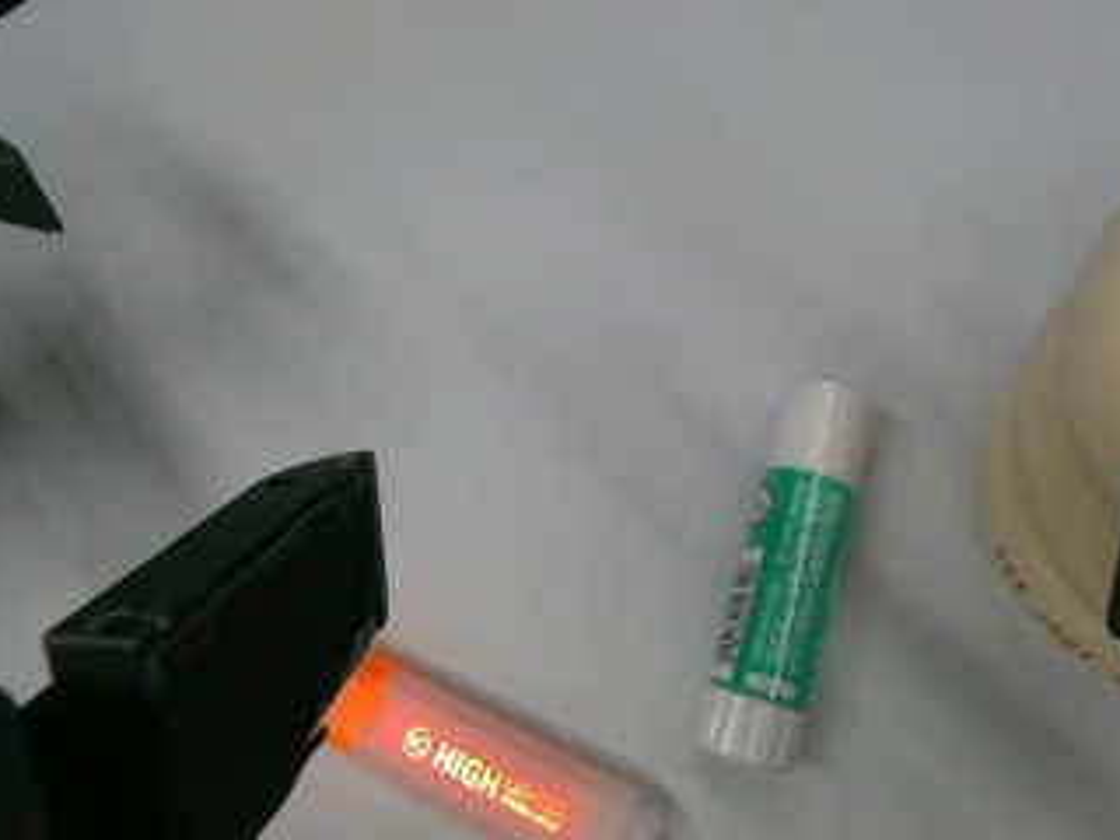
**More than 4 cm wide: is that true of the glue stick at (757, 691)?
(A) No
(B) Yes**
A

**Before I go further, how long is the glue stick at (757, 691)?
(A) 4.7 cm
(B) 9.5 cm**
B

